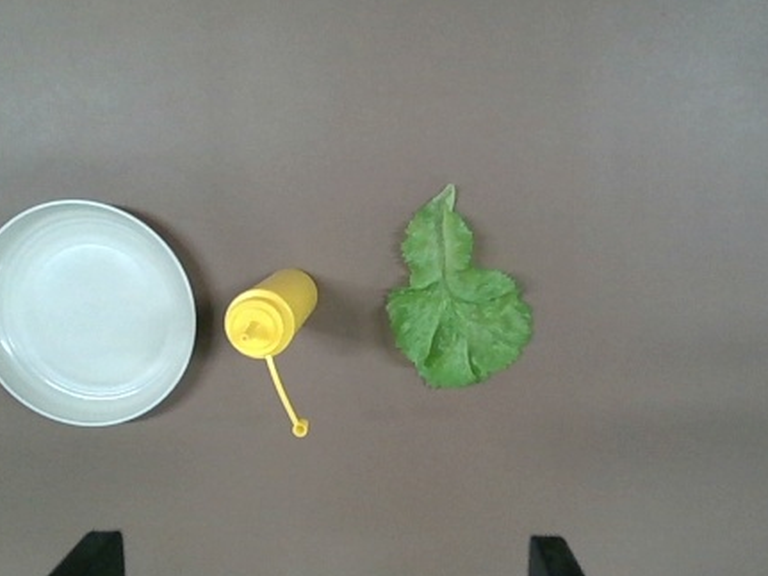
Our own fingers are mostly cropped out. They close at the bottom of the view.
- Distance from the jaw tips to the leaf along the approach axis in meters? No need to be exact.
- 0.42 m.
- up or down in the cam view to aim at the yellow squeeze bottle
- Up.
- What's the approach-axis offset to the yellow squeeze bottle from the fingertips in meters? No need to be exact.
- 0.29 m.
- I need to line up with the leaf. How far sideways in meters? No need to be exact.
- Right 0.08 m.
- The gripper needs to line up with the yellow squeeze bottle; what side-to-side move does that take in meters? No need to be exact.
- Left 0.06 m.
